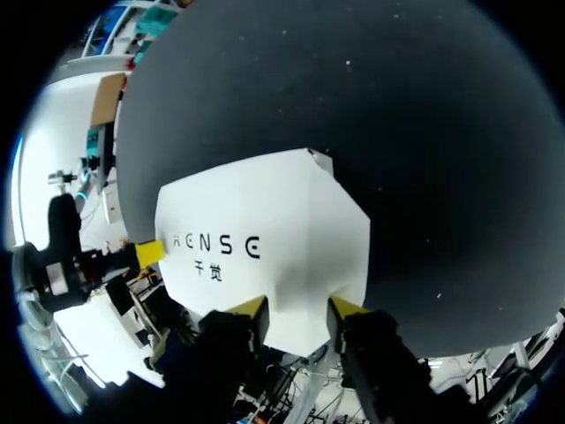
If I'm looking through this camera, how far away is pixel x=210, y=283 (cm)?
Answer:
15.7 centimetres, roughly.
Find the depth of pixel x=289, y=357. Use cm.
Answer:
I'd estimate 94.4 centimetres.
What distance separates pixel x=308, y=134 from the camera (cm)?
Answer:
13.4 centimetres from the camera.
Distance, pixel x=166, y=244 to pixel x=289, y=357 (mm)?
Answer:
My estimate is 1097 millimetres.
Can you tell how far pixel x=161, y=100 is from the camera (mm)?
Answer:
Looks like 205 millimetres.
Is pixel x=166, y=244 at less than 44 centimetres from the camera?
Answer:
Yes.
